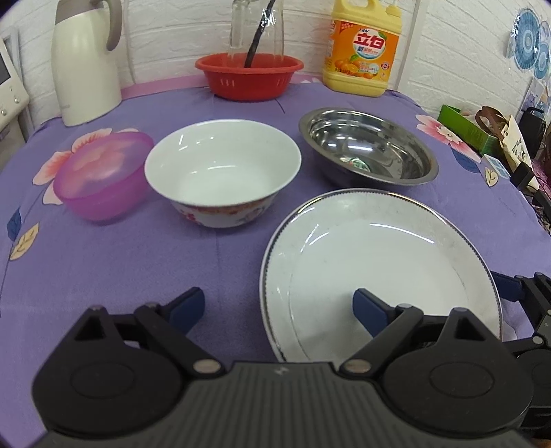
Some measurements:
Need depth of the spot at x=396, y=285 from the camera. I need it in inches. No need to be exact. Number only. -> 7
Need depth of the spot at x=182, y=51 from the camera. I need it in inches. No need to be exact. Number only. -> 16
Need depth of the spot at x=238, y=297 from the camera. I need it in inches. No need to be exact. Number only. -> 6
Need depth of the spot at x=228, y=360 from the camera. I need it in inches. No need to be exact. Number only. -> 5
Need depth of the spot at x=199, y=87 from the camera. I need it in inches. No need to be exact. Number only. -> 17
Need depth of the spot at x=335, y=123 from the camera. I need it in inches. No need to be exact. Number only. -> 10
